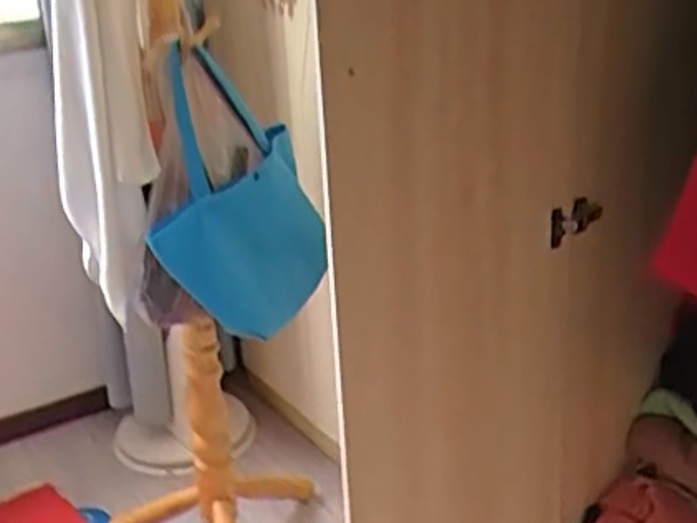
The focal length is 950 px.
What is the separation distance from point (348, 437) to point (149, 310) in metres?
0.382

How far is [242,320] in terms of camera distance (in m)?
1.419

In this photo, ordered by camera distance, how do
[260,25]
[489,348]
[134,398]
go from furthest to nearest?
1. [134,398]
2. [260,25]
3. [489,348]

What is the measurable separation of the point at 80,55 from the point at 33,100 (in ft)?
2.523

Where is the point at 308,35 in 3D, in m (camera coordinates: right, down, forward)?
(-0.069, -0.395, 1.662)

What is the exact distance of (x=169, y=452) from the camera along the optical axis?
2041mm

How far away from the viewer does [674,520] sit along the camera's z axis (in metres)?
1.420

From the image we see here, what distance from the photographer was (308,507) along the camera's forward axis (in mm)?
1889

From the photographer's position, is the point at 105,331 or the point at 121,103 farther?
the point at 105,331

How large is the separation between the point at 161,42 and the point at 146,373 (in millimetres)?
811

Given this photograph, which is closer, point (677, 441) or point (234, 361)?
point (677, 441)

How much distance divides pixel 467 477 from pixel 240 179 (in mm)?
560

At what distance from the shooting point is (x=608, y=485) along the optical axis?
4.911 ft

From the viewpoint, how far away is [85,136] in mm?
1444

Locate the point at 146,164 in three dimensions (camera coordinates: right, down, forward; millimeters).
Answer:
(-312, -149, 1465)

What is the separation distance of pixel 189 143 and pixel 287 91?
14.62 inches

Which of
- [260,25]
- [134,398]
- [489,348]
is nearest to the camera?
[489,348]

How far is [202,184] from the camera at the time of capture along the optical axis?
1.448 metres

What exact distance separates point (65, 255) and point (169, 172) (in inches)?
32.98

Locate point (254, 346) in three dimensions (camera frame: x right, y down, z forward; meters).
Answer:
(-0.215, 0.194, 2.161)

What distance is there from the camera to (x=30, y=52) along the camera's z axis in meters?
2.082

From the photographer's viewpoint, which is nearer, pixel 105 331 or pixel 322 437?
pixel 322 437

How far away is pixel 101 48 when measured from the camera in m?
1.416
